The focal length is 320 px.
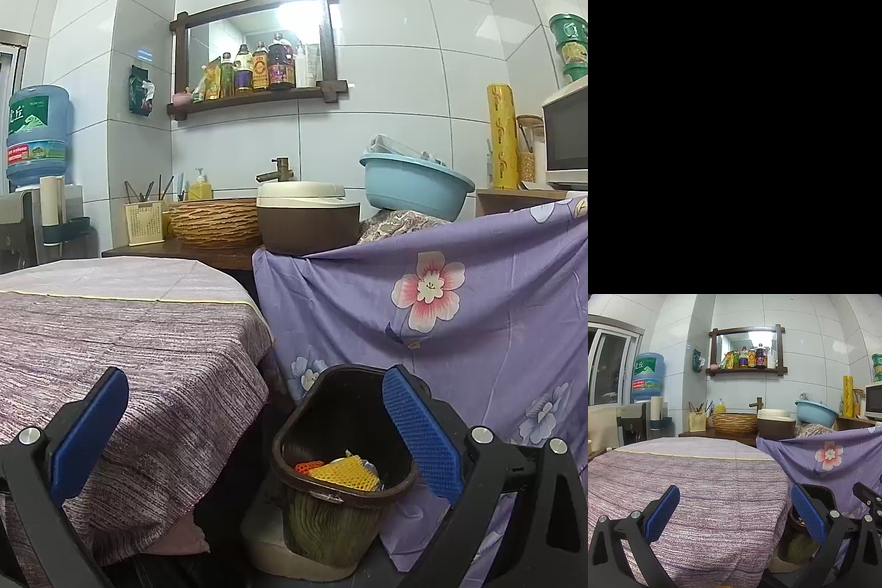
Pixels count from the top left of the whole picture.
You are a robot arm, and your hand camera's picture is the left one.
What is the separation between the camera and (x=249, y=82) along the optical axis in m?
1.020

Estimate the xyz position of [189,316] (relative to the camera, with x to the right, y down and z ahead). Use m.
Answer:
(-0.149, 0.034, 0.437)

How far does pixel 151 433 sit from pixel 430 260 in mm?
573

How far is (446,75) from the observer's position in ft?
2.972

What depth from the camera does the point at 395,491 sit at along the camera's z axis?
1.066 feet

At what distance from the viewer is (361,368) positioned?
605 mm

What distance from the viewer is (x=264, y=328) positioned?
0.498m

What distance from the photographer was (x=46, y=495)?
42mm

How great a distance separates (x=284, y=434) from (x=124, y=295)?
361 mm

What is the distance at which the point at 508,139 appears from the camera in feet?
2.485

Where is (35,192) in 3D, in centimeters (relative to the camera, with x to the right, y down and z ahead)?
(-85.0, -33.4, 75.7)

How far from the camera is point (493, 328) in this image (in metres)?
0.499

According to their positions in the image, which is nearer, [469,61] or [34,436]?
[34,436]

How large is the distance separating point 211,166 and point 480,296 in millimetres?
1150

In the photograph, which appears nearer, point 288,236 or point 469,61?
point 288,236

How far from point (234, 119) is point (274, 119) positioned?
0.571ft

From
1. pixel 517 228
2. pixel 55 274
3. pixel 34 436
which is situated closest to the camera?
pixel 34 436
